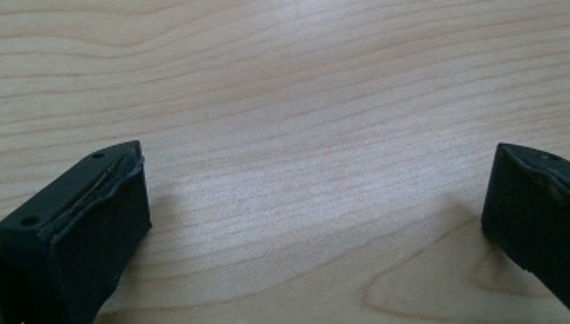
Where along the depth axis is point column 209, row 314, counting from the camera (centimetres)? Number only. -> 9.2
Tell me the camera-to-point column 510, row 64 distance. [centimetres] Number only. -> 12.3
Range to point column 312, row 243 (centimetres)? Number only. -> 9.9
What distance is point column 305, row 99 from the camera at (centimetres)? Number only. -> 11.6
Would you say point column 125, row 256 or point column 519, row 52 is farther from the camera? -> point column 519, row 52
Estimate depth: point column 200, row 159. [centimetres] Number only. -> 10.8
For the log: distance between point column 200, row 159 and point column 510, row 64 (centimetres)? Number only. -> 10.8
